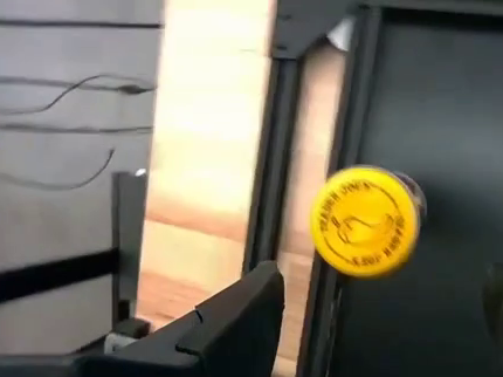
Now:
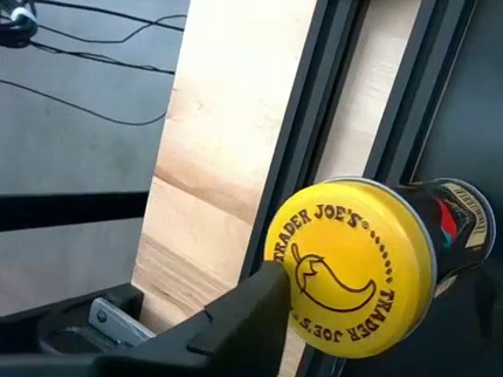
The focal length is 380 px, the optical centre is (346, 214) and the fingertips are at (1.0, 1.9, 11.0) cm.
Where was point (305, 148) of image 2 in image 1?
[279, 172]
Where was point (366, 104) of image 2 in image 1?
[317, 134]
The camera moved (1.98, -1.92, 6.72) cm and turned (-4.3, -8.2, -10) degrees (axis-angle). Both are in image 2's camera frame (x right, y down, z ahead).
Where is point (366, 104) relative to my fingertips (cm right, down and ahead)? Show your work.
In image 1: (317, 134)
Lens distortion: small
Corrected for the turn = (317, 134) rotated by (4.3, 8.2, 10) degrees = (388, 104)
Disparity in x = 388 − 366 = 22 px
Pixels from centre = 388 − 346 = 42 px
Depth = (focal length × move right − pixels from centre × move ahead) ÷ disparity = (380 × 1.98 − 42 × 6.72) ÷ 22 = (752.4 − 282.24) ÷ 22 = 470.16 ÷ 22 = 21.4 cm
Right of the camera = (x − centre x) × depth ÷ focal length = (366 − 346) × 21.4 ÷ 380 = 1.1 cm
Down from the camera = (y − centre y) × depth ÷ focal length = (104 − 214) × 21.4 ÷ 380 = -6.2 cm
Offset = (right, down, depth) − fingertips = (1.1, -6.2, 21.4) − (1.0, 1.9, 11.0) = (0.1, -8.1, 10.4) cm
Would the fingertips close on that exact spot? no
